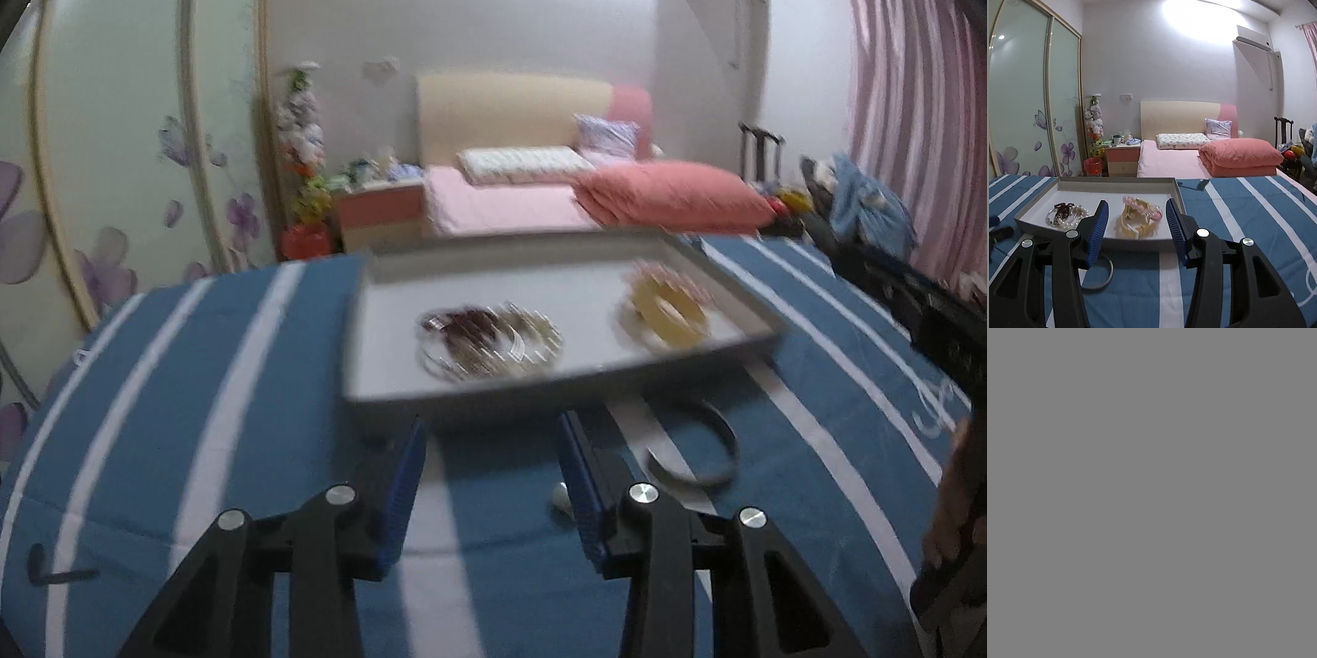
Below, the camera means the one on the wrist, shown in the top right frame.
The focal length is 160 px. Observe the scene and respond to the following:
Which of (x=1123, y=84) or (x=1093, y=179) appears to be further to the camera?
(x=1123, y=84)

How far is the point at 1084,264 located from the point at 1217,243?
66 millimetres

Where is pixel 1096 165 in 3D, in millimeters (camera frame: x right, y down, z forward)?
(-730, 22, 1957)

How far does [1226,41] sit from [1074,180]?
284.7 cm

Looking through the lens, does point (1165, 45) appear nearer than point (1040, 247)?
No

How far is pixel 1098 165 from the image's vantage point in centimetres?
197.9

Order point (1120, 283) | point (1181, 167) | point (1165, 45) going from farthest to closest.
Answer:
1. point (1165, 45)
2. point (1181, 167)
3. point (1120, 283)

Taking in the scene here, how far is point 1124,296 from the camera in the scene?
0.14 metres

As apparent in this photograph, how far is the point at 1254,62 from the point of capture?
6.121 ft

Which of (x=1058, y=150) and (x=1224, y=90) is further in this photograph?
(x=1224, y=90)

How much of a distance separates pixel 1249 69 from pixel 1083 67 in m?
2.68

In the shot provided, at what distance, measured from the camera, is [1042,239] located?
211 mm

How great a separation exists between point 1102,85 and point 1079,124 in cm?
65.7

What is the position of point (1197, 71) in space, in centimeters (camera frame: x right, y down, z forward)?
(68.6, -134.8, 197.1)

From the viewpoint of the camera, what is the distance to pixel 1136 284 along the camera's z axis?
0.530ft

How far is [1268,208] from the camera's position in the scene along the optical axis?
298 millimetres

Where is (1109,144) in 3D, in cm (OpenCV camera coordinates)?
(-57.8, -26.2, 204.3)

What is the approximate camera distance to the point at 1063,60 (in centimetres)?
140.7

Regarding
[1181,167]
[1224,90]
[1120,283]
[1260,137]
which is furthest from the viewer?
[1260,137]

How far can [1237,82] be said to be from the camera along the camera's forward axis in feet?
6.58

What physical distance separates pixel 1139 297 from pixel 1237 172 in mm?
1176

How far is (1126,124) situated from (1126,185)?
195.2 cm

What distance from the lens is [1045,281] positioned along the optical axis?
5.30 inches
